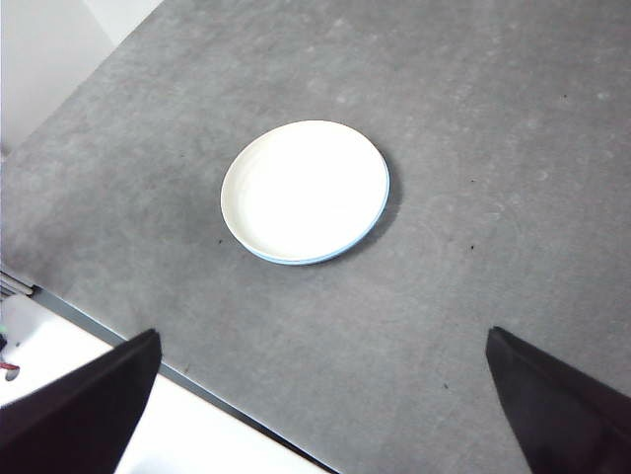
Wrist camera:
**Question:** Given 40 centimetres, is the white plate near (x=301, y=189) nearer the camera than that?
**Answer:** no

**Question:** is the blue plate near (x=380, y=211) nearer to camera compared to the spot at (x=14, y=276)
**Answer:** yes

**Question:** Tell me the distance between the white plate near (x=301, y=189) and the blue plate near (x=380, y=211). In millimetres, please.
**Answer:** 110 millimetres

